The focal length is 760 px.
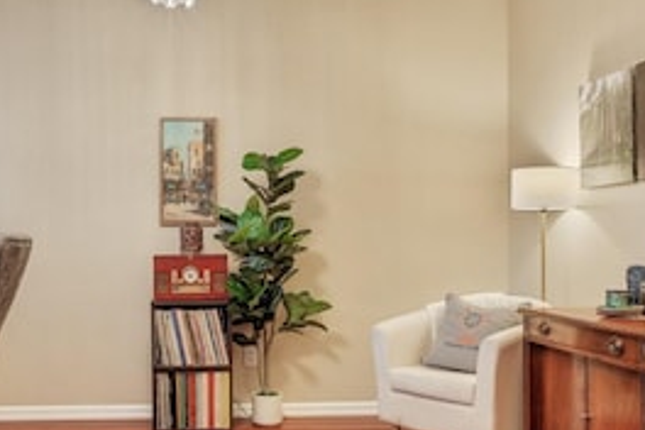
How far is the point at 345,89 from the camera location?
4.74 metres

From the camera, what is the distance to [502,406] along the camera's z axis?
353 cm

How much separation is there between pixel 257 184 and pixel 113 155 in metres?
0.89

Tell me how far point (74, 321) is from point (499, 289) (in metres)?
2.57

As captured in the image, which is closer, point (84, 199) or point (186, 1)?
point (186, 1)

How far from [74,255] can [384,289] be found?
6.20 ft

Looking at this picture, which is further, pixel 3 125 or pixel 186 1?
pixel 3 125

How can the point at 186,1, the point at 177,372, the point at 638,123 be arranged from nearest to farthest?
the point at 186,1 → the point at 638,123 → the point at 177,372

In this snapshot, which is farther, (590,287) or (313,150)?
(313,150)

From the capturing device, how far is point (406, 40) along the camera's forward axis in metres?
4.81

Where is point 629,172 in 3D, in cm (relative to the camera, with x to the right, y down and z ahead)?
(128, -18, 351)

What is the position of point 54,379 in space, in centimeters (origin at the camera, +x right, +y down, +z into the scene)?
(-161, 99, 435)

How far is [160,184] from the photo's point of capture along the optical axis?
177 inches

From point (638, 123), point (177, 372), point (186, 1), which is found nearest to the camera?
point (186, 1)

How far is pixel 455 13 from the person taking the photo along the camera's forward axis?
4.87m

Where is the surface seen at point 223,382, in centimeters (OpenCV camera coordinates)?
(-57, 95, 426)

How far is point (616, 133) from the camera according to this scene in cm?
360

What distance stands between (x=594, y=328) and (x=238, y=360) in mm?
2292

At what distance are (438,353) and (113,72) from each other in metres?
2.46

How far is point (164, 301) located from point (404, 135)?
178 centimetres

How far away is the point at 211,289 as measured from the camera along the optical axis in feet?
14.1

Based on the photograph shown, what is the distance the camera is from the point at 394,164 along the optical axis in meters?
4.78

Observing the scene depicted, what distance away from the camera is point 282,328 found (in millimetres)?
4456
